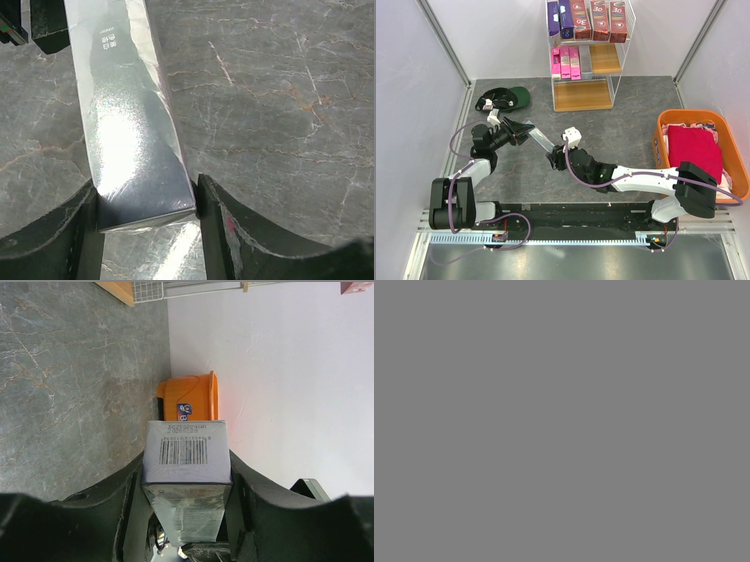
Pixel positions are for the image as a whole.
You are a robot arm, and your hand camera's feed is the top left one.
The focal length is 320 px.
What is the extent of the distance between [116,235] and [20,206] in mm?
128

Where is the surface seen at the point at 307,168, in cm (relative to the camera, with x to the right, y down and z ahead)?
(10.8, 2.6, 30.0)

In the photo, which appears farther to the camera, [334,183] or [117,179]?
[334,183]

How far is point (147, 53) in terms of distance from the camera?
13.3 centimetres

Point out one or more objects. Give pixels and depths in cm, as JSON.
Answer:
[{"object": "carton", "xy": [126, 104], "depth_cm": 12.8}]

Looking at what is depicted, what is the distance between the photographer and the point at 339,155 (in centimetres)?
29.8

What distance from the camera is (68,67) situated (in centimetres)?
41.9

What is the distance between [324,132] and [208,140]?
0.107 m

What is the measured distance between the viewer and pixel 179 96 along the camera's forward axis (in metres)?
0.361

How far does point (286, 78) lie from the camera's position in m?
0.340

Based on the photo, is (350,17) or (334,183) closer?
(334,183)

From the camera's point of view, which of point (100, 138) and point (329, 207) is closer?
point (100, 138)

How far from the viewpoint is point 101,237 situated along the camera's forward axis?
12.4cm

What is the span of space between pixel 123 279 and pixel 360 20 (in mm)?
353

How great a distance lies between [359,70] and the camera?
32.6cm

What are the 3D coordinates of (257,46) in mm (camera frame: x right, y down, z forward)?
(77, -103, 363)

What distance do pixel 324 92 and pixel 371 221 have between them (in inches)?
4.93

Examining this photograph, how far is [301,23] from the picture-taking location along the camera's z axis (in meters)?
0.362
